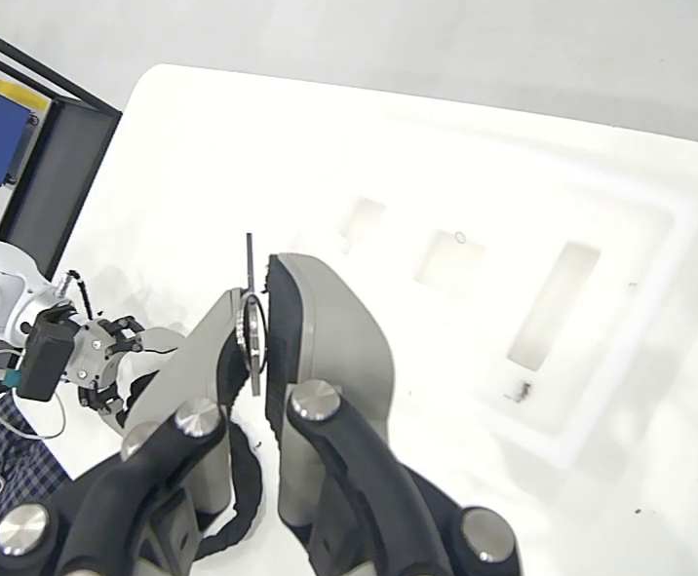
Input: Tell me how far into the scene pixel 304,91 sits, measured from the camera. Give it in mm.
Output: approximately 524 millimeters
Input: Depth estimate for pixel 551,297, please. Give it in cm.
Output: approximately 36.6 centimeters
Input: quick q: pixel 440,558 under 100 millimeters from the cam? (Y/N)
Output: Y
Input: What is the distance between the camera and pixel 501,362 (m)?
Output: approximately 0.369 meters
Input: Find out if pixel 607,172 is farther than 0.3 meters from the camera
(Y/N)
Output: Y
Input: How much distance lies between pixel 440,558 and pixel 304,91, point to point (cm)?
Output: approximately 53.3 centimeters
